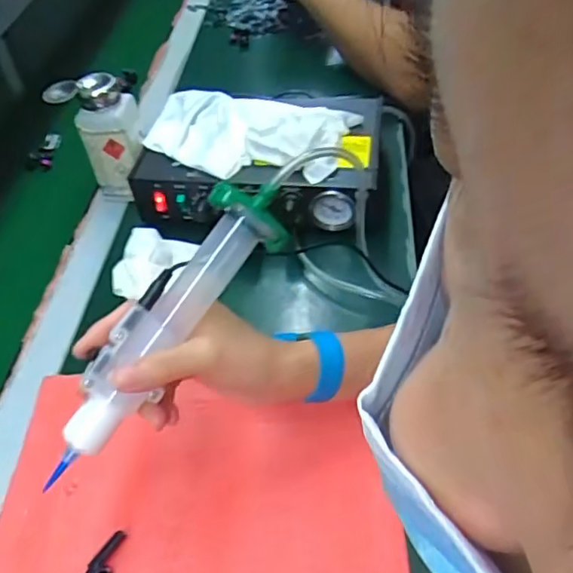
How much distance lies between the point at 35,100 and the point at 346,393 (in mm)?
1462

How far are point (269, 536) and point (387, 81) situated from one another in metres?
0.87

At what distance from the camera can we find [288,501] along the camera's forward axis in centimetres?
38.3

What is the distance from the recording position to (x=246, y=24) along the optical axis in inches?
35.22

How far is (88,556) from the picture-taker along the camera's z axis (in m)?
0.37

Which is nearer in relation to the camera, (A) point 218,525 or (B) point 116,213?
(A) point 218,525

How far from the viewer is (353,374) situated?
381 mm

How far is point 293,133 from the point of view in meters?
0.54

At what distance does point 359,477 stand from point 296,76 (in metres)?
0.72

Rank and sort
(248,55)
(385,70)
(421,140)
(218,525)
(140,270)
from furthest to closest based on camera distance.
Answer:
1. (385,70)
2. (248,55)
3. (421,140)
4. (140,270)
5. (218,525)

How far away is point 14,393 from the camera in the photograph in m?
0.47

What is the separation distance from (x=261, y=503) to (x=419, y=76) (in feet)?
2.86

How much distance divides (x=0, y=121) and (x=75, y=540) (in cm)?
140.1

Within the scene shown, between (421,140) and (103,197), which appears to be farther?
(421,140)

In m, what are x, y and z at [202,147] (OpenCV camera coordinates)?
(-0.085, -0.140, 0.584)

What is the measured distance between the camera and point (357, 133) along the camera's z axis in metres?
0.58

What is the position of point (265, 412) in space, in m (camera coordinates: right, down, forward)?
(-0.016, 0.093, 0.429)

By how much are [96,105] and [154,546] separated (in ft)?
1.28

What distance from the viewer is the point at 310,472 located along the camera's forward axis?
0.40 m

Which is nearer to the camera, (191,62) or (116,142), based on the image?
(116,142)

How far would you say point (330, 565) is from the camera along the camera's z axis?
1.152ft

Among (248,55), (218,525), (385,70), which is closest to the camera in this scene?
(218,525)

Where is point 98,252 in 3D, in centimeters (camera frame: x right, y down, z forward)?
(-18.5, -3.4, 57.1)
